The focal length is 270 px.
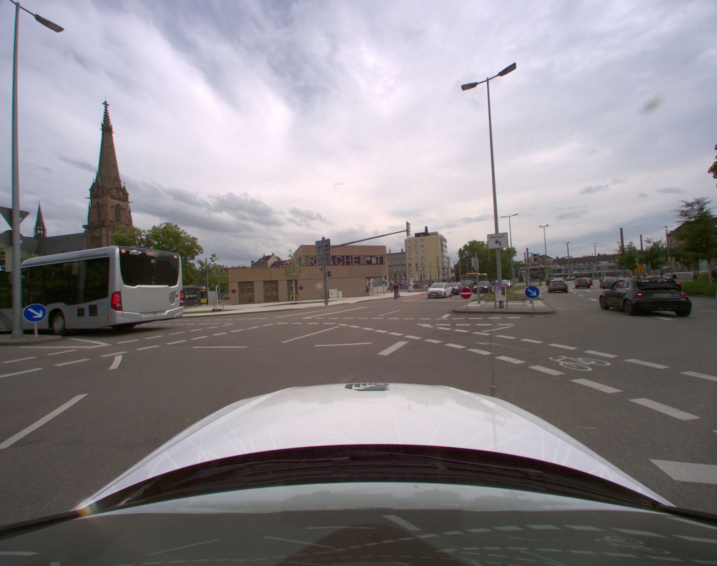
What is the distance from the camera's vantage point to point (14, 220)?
31.4 ft

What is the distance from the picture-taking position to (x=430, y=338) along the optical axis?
7431 millimetres

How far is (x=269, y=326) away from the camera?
417 inches

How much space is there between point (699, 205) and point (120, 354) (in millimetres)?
33250

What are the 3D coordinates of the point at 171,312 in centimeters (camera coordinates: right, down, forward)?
(-773, 122, 1082)

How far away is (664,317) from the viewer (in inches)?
377

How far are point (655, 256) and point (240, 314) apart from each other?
4024 centimetres

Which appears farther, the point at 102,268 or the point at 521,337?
the point at 102,268

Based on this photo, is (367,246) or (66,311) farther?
(367,246)

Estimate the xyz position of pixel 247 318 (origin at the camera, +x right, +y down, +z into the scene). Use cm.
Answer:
(-607, 193, 1404)

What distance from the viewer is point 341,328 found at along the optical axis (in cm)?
957

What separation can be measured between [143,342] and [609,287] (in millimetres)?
18609

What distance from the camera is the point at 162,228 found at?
67.7 m

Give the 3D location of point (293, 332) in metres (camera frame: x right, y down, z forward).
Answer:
(-2.32, 1.68, 8.88)

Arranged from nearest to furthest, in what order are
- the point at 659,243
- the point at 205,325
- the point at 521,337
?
1. the point at 521,337
2. the point at 205,325
3. the point at 659,243

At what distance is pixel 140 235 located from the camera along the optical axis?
69.8m

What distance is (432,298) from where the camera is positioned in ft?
88.5

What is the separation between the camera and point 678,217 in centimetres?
1990

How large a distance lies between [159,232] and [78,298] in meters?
69.1

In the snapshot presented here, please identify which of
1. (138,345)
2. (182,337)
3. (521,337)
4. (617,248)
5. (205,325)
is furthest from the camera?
(617,248)

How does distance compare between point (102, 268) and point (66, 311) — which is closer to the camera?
point (66, 311)

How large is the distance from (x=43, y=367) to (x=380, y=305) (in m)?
16.3

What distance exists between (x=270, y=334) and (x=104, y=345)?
15.1ft
